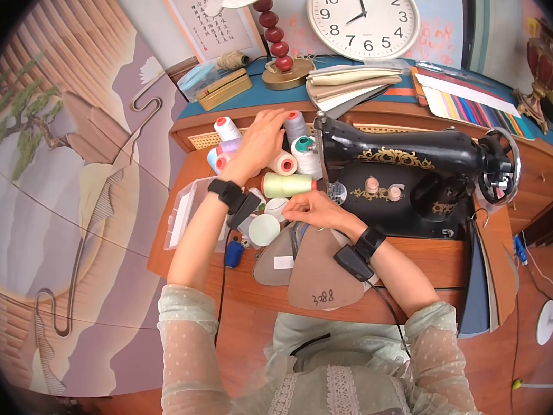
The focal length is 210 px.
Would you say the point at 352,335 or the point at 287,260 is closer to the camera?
the point at 287,260

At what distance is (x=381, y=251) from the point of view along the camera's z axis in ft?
0.993

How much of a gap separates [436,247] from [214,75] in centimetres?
83.8

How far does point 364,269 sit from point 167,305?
29.6 cm

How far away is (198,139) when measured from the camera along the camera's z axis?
647 mm

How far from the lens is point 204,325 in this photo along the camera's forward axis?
227 mm

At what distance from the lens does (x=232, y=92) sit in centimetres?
54.3

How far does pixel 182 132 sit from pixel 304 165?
0.450 metres

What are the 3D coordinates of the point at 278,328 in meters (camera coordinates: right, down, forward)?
(0.004, 0.364, 0.568)

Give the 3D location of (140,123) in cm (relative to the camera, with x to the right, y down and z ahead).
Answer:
(-65.8, -40.8, 81.2)

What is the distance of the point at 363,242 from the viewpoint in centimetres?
32.3

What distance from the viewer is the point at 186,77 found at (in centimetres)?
58.4

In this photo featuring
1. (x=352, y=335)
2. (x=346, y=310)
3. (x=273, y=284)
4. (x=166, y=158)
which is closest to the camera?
(x=346, y=310)

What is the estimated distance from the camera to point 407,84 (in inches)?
15.46

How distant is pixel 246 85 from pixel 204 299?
55.3cm

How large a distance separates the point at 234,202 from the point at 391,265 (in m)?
0.266

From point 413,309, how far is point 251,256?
31.9cm

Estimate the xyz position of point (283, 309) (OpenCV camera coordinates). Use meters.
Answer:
(0.011, 0.189, 0.364)

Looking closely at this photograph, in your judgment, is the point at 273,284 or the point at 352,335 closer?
the point at 273,284

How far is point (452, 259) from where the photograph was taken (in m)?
0.295

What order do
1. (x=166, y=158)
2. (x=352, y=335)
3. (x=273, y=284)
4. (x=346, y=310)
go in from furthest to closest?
(x=166, y=158) > (x=352, y=335) > (x=273, y=284) > (x=346, y=310)

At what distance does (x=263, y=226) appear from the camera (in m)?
0.417
